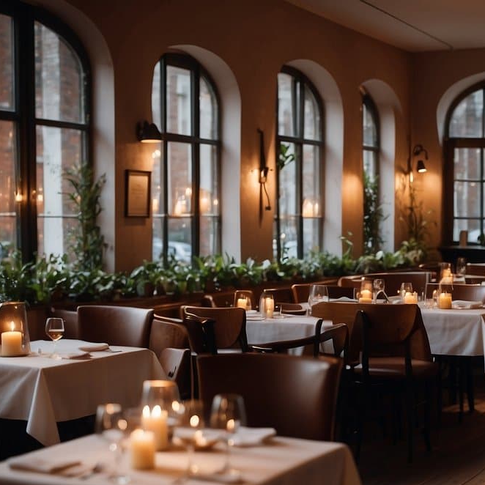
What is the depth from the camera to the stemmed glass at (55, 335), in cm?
512.5
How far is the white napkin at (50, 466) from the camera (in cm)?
268.2
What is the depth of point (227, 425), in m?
2.699
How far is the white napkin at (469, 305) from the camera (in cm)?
752.0
